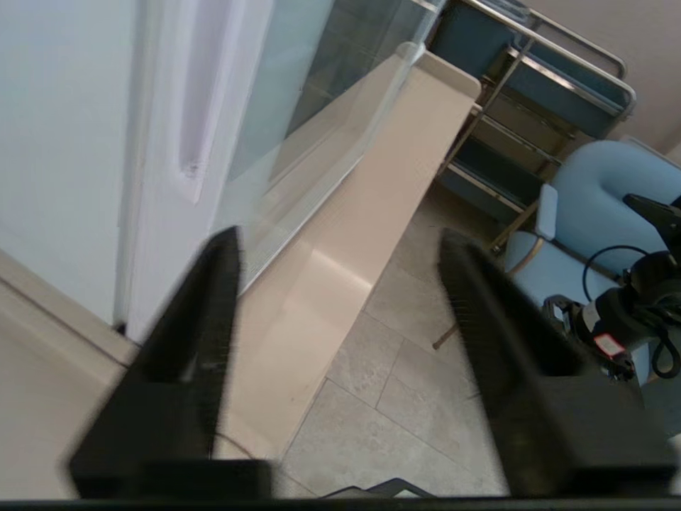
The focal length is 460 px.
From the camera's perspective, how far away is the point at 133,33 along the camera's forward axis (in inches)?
5.92

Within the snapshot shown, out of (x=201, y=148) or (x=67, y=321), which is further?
(x=67, y=321)

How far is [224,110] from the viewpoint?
16.2 cm

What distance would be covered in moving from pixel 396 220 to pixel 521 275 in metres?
1.042

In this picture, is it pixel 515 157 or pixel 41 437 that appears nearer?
pixel 41 437

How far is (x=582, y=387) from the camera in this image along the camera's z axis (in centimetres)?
8.7

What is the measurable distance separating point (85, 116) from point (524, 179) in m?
2.288

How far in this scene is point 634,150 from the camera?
5.151ft

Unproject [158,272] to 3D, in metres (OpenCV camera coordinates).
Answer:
(-0.094, 0.008, 0.230)

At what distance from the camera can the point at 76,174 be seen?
208 millimetres

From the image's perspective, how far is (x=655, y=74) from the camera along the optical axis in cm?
187.8

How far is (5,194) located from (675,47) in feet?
7.329

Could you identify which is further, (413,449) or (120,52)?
(413,449)

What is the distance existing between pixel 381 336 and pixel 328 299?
1.269 meters

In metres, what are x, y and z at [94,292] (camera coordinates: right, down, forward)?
(-0.152, 0.022, 0.272)

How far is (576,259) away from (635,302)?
1.147 m

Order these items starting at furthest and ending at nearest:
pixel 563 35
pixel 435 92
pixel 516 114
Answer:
pixel 516 114 → pixel 563 35 → pixel 435 92

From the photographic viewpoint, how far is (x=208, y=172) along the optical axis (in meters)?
0.180

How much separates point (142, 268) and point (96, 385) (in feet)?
0.324

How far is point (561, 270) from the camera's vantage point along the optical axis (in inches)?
63.71

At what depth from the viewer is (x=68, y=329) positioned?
287mm

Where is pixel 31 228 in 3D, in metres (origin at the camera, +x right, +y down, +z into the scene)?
(-0.182, -0.016, 0.256)

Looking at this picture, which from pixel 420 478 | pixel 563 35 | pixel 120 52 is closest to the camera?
pixel 120 52
